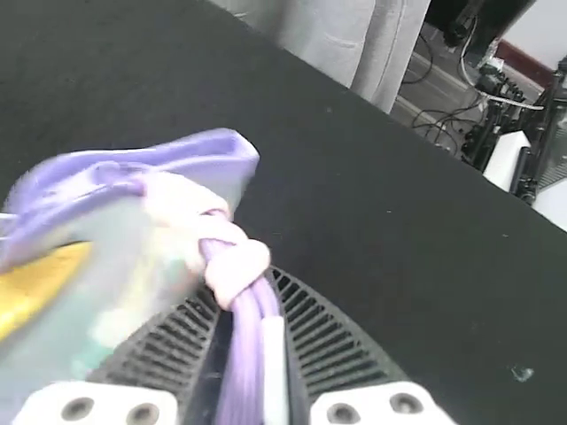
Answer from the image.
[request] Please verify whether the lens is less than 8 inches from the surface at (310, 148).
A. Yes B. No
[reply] B
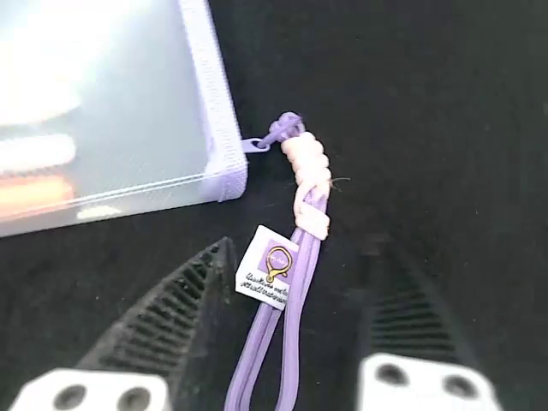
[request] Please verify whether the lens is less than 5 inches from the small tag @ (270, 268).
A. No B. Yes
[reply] A
